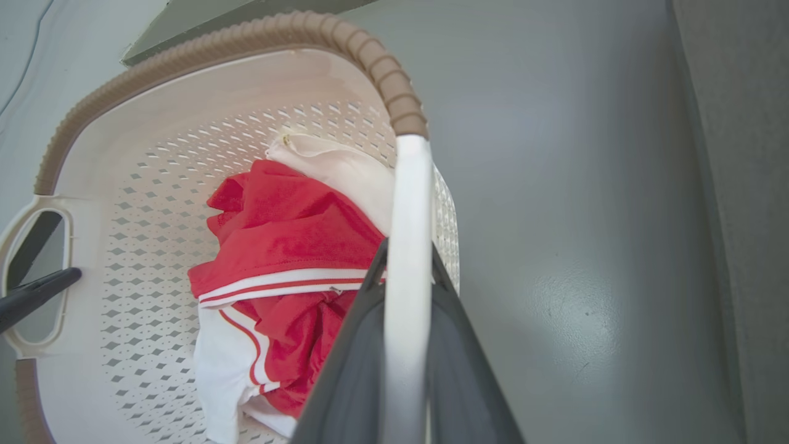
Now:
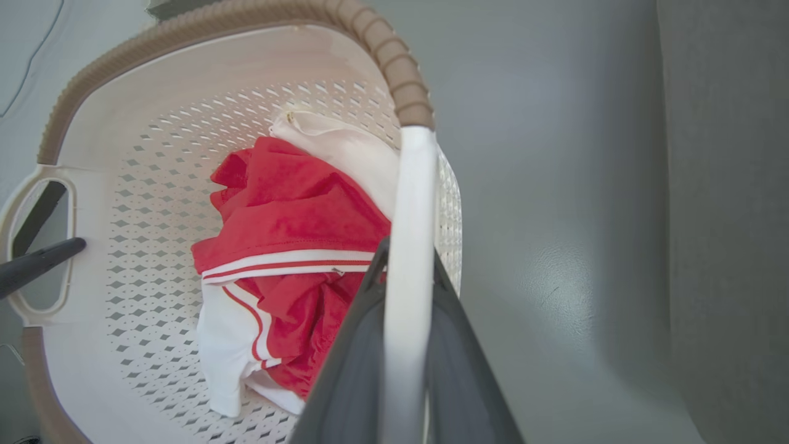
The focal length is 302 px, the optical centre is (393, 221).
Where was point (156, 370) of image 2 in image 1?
[152, 400]
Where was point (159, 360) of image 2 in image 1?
[155, 390]
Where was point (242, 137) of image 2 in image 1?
[238, 161]
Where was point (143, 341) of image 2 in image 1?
[138, 371]
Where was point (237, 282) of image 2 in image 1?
[233, 305]
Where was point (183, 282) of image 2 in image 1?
[179, 309]
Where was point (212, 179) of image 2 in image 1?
[208, 204]
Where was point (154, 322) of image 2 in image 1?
[150, 351]
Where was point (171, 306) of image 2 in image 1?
[168, 334]
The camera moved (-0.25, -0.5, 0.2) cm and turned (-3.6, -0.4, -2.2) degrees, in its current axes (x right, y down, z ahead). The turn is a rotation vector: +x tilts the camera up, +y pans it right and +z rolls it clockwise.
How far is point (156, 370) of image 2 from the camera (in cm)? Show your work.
In image 1: (152, 400)
Lens distortion: too large to triangulate
Depth ≈ 20.7 cm
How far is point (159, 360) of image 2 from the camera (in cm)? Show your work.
In image 1: (155, 390)
Lens distortion: too large to triangulate
Depth ≈ 21.3 cm
